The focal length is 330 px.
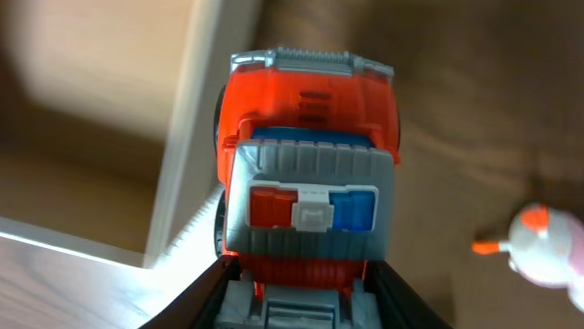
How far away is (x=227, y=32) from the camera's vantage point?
238 millimetres

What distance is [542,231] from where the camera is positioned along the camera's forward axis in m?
0.222

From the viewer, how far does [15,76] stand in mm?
249

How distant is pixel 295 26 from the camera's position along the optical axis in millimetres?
236

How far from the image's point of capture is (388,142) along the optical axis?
9.0 cm

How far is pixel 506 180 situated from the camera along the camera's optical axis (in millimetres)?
255

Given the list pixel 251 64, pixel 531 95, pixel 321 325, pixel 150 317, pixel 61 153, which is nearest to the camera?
pixel 321 325

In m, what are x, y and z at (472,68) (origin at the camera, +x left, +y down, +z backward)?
(-0.135, -0.071, -0.237)

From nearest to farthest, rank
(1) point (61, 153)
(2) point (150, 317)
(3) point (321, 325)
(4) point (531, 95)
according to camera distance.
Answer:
(3) point (321, 325)
(4) point (531, 95)
(1) point (61, 153)
(2) point (150, 317)

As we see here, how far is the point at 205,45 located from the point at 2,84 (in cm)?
16.1

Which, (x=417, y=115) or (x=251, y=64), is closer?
(x=251, y=64)

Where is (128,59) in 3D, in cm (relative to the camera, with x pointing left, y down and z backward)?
(12.3, -7.9, -24.4)

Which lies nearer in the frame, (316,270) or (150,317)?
(316,270)

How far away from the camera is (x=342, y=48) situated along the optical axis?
23.8 centimetres

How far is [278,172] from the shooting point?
7.6 centimetres

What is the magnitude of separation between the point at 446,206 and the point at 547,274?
8.0 centimetres

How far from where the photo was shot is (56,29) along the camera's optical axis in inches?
9.51

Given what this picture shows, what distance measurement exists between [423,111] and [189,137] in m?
0.182

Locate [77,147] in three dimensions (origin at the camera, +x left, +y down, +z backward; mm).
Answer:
(171, -14, -259)

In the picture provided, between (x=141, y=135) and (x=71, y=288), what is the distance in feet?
0.527

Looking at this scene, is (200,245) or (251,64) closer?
(251,64)

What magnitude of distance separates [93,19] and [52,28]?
0.106 feet

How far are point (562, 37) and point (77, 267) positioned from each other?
1.416 ft
